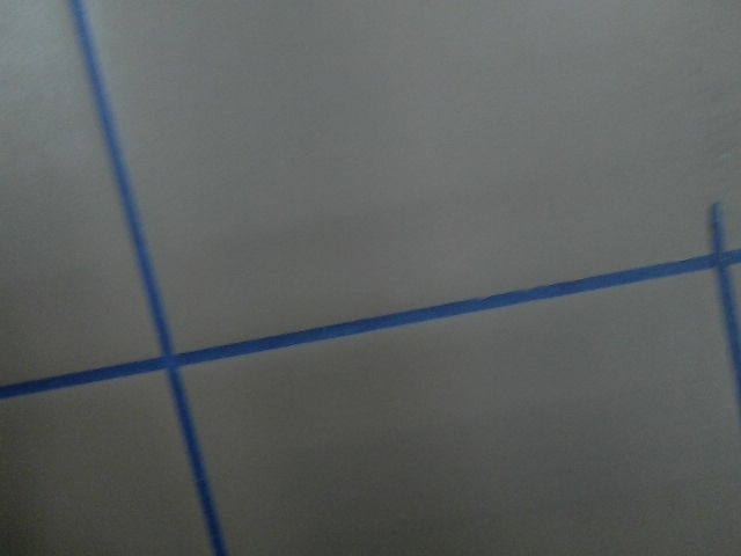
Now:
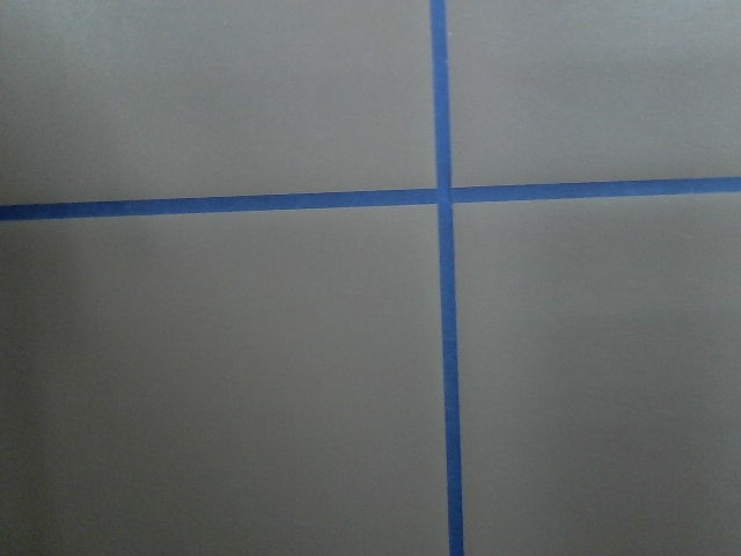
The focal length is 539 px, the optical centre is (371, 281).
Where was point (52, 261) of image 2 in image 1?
out of view
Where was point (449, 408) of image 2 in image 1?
out of view
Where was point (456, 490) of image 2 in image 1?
out of view
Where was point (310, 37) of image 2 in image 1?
out of view
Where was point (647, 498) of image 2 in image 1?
out of view
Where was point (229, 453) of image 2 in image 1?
out of view
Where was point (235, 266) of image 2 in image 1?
out of view
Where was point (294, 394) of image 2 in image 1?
out of view
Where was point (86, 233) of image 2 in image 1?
out of view
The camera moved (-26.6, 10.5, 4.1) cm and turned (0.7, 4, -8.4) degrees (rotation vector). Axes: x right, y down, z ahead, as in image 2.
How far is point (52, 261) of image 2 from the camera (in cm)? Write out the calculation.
Match in image 1: out of view, so can't triangulate
Depth by eye: about 34.9 cm
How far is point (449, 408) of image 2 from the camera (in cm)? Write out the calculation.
Match in image 1: out of view, so can't triangulate
Depth by eye: about 35.5 cm
